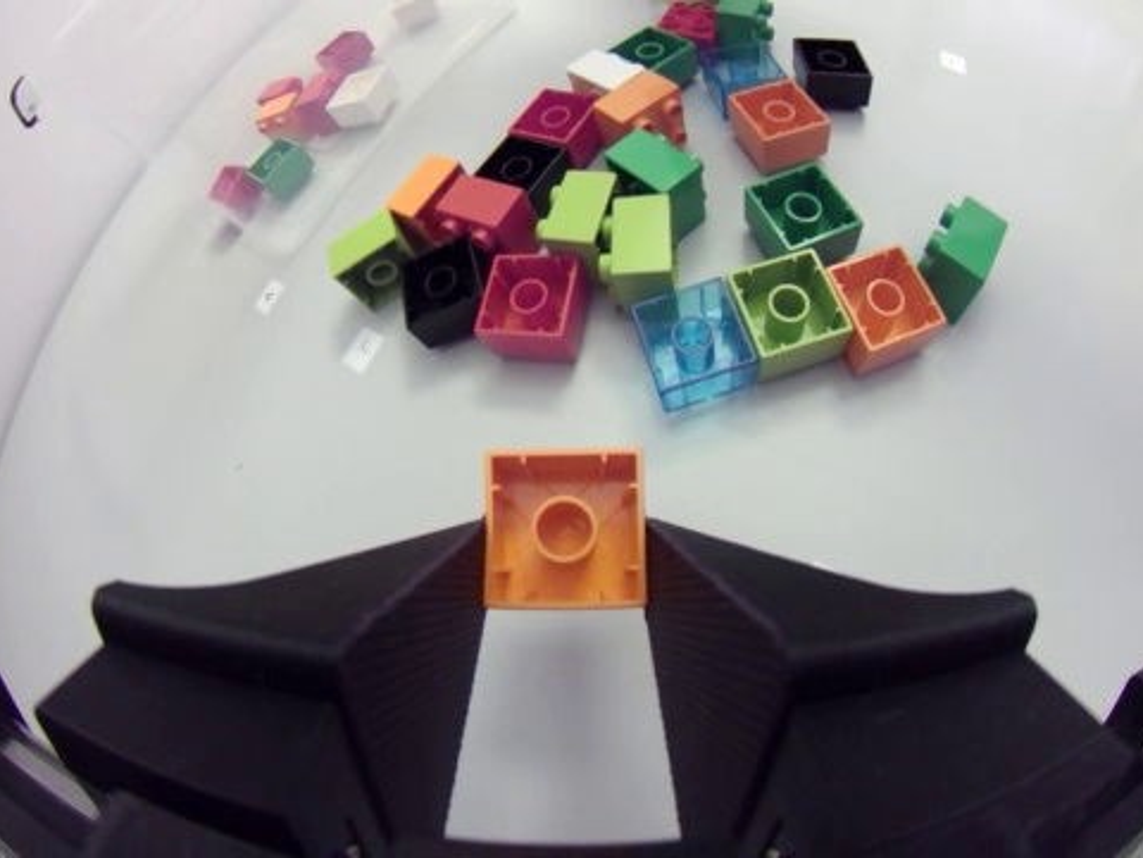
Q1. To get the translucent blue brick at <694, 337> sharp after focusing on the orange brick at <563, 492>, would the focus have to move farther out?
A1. yes

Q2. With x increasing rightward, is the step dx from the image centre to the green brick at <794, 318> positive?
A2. yes

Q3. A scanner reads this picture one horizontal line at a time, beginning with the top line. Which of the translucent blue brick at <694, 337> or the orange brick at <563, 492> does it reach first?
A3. the translucent blue brick

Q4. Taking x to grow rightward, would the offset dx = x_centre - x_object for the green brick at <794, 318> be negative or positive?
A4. negative

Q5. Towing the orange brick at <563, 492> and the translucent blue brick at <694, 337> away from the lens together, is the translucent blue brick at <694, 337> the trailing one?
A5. no

